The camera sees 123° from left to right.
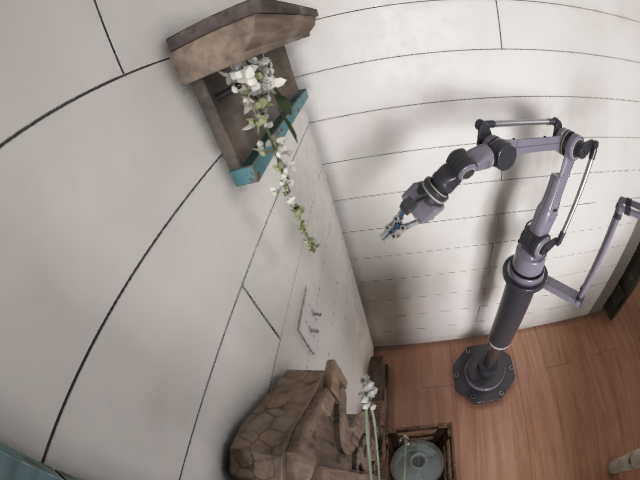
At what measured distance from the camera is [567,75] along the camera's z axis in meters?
0.600

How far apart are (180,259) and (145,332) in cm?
8.9

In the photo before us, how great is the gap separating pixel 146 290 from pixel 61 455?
166 mm

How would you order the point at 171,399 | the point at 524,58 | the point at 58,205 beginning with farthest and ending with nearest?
1. the point at 524,58
2. the point at 171,399
3. the point at 58,205

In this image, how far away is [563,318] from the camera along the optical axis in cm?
140.1

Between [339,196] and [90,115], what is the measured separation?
0.908 metres

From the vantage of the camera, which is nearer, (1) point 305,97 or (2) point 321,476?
(2) point 321,476

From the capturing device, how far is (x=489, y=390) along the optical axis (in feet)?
4.172

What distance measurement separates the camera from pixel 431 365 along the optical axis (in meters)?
1.543

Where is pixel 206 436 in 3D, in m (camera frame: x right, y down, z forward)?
(-0.128, 0.222, 0.268)

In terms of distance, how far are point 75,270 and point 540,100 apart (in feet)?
3.673

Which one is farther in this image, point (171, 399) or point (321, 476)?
point (321, 476)

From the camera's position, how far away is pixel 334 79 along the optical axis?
0.772 m

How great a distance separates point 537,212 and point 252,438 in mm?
856

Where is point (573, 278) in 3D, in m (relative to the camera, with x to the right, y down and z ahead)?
(1.348, 0.205, 1.166)

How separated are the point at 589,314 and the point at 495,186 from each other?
1.411m

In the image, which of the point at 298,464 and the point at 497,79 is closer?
the point at 298,464

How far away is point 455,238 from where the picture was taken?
3.627 ft

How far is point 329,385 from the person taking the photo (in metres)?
0.431

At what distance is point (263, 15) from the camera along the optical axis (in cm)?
26.5

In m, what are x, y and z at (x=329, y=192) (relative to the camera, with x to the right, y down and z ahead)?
(0.033, -0.166, 1.027)

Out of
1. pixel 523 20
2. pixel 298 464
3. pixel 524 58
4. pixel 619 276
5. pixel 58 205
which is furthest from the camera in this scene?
pixel 619 276

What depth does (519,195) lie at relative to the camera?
3.042 feet
